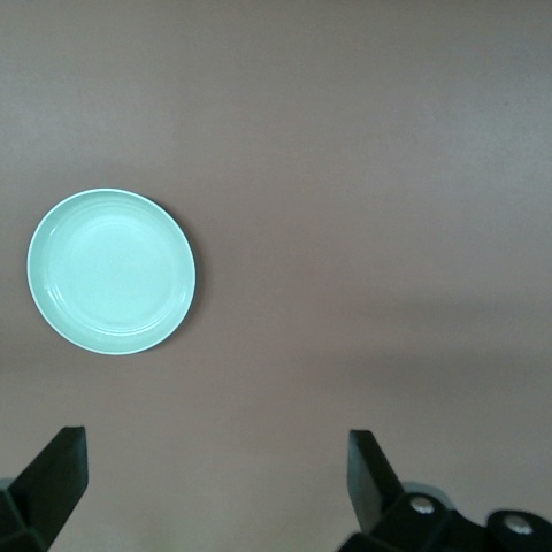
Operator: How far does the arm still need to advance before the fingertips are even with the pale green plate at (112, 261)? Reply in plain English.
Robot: The approach depth from the fingertips to the pale green plate at (112, 261) is about 384 mm.
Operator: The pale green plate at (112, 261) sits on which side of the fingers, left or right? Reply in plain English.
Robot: The side of the gripper that the pale green plate at (112, 261) is on is the left.
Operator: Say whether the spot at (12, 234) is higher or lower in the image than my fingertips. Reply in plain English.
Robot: In the image, the spot at (12, 234) appears higher than the fingertips.
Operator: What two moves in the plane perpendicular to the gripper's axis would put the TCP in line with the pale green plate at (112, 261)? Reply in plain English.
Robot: The sideways and vertical offset from the gripper's axis to the pale green plate at (112, 261) is 154 mm to the left and 35 mm up.
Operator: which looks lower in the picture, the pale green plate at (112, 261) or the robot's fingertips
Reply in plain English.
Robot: The robot's fingertips are lower in the picture.
